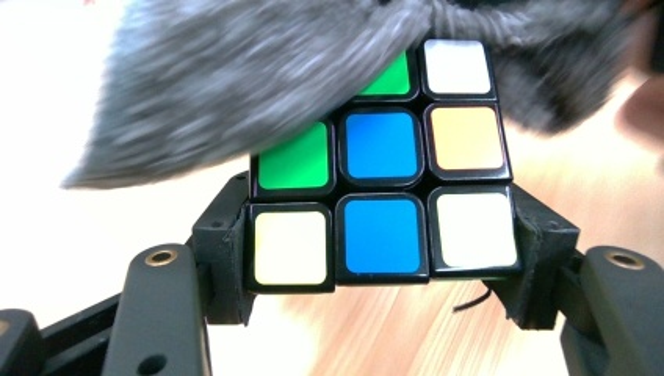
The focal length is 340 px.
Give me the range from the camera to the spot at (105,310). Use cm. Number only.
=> 6.6
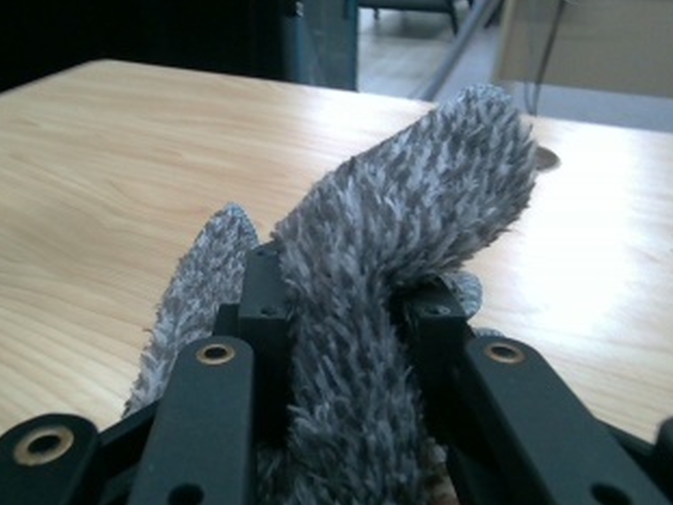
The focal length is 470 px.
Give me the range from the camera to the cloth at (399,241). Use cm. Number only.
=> 7.8
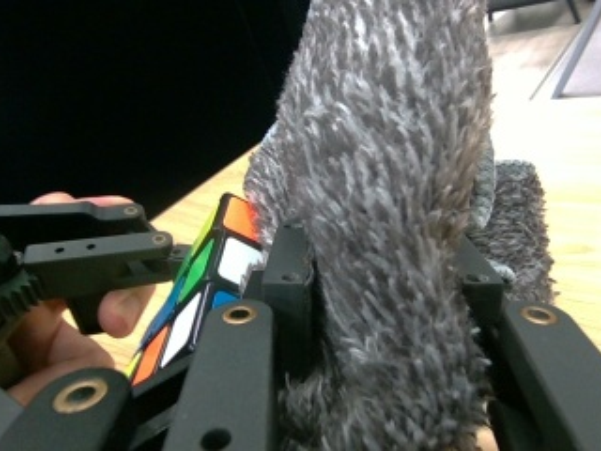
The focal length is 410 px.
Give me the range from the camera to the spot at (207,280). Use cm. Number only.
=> 11.7
